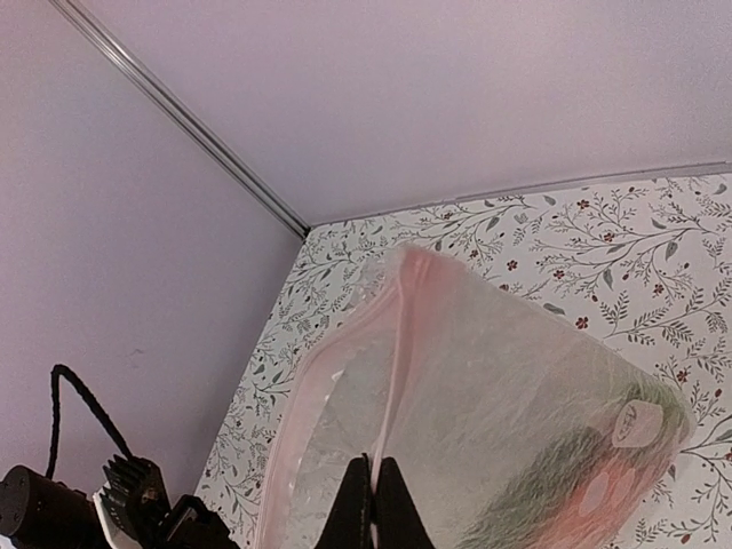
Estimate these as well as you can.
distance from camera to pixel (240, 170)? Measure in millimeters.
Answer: 817
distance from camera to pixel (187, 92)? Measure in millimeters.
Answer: 664
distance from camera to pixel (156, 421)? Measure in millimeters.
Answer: 641
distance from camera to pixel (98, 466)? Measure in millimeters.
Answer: 536
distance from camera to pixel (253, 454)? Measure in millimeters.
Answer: 607
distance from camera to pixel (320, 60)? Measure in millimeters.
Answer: 532
